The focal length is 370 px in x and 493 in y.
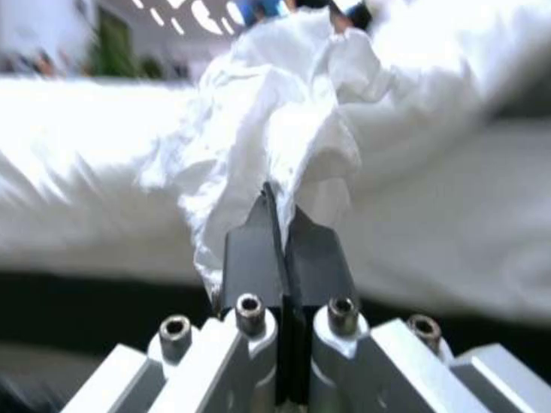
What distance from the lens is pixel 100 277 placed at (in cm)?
55.0

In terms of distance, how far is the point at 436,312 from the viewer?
1.688 feet

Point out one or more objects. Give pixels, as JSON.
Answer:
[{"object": "crumpled white tissue", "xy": [277, 116]}]

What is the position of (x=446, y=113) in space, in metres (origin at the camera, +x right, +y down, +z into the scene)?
(0.217, -0.089, 0.489)

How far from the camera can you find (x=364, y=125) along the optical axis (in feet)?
1.578

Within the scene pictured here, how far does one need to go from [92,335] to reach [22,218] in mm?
174

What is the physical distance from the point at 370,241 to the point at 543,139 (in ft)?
0.820

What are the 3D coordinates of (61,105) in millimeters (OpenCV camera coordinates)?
(-336, -119, 553)

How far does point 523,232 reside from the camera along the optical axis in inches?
20.09

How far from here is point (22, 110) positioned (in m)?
0.551

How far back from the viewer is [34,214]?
507 mm

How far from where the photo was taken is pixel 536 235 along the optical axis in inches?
19.97

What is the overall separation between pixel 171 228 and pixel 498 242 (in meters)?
0.444

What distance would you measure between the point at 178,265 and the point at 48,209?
0.653 ft

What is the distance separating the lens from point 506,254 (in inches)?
20.14
